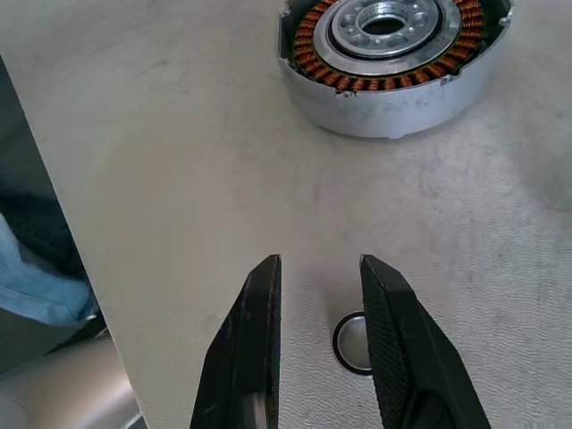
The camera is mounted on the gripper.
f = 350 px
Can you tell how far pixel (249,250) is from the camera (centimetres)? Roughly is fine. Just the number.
14
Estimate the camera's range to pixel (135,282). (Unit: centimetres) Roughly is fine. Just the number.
14
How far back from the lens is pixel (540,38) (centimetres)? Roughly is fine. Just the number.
16
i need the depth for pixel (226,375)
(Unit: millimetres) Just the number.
62
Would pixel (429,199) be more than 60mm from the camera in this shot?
Yes.
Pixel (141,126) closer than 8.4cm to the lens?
No.
